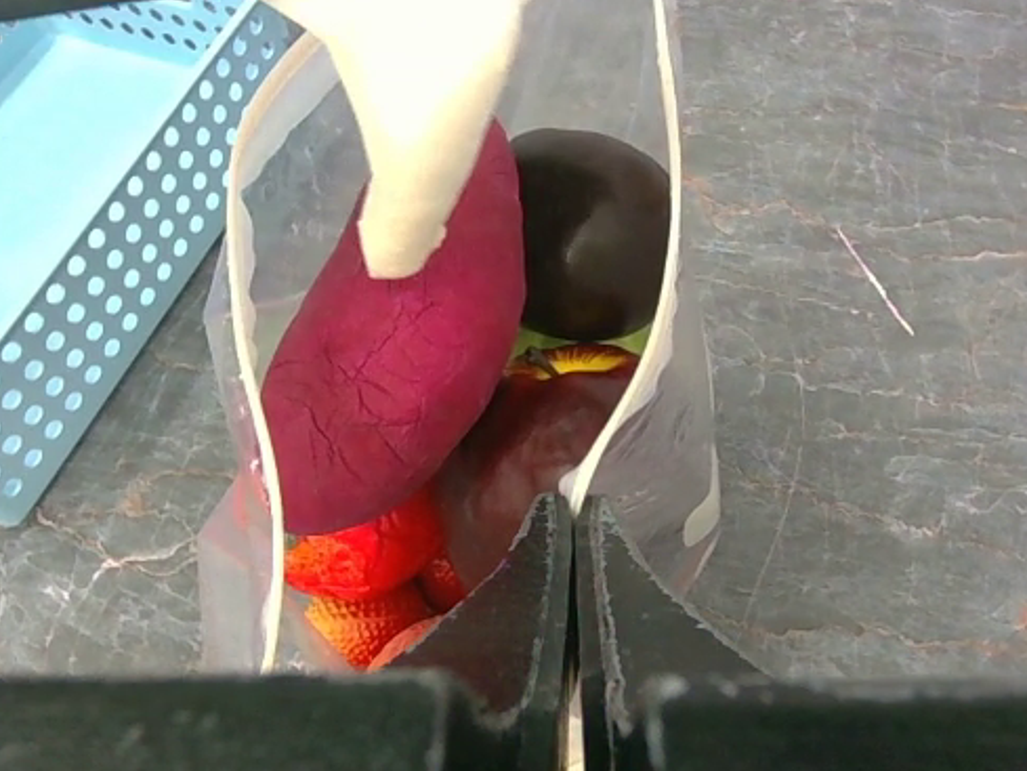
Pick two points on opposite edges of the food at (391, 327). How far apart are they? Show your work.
Physical span ≈ 4.2 cm
Endpoints: (314, 285), (496, 385)
Span in pixels = √((496 - 314)² + (385 - 285)²) = 208 px
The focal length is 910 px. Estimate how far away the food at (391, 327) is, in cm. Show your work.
Depth = focal length × physical span / span in pixels = 910 × 4.2 / 208 = 18.4 cm
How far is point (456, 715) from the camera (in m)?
0.038
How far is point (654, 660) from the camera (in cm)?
8.2
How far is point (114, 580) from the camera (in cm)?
39.1
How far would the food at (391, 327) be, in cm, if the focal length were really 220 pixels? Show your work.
Depth = focal length × physical span / span in pixels = 220 × 4.2 / 208 = 4.4 cm
